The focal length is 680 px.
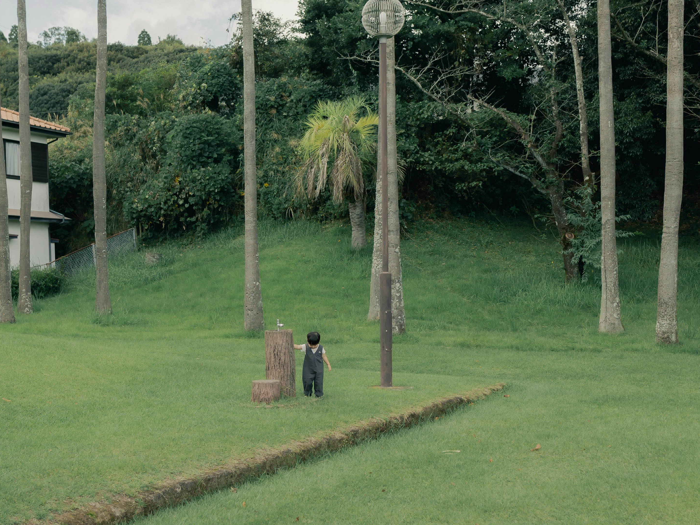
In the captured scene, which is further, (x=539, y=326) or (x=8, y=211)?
(x=8, y=211)

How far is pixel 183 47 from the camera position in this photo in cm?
6181

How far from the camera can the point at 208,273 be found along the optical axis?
78.5 ft

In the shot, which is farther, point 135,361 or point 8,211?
point 8,211

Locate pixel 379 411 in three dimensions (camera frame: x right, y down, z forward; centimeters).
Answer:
(36, 189, 866)

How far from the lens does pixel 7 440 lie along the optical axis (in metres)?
6.74

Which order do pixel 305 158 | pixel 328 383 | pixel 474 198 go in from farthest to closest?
1. pixel 474 198
2. pixel 305 158
3. pixel 328 383

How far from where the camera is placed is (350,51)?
27.6 meters

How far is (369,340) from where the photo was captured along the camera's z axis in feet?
56.8

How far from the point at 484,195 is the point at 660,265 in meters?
12.8

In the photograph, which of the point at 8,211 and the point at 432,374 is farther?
the point at 8,211

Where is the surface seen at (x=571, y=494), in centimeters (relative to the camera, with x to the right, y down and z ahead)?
(195, 205, 611)

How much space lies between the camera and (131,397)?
29.9ft

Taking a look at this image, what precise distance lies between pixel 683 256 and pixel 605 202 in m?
8.80

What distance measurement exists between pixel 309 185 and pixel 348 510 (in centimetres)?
1734

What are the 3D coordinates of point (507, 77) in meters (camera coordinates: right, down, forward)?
(5.88, -6.93, 25.86)

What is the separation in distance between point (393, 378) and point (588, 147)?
1525cm

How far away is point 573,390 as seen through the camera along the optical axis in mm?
11112

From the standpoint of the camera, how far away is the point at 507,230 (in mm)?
27668

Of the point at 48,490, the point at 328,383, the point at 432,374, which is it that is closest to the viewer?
the point at 48,490

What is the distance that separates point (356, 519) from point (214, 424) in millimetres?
2719

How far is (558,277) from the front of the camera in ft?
75.4

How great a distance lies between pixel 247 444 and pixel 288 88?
24.5 metres
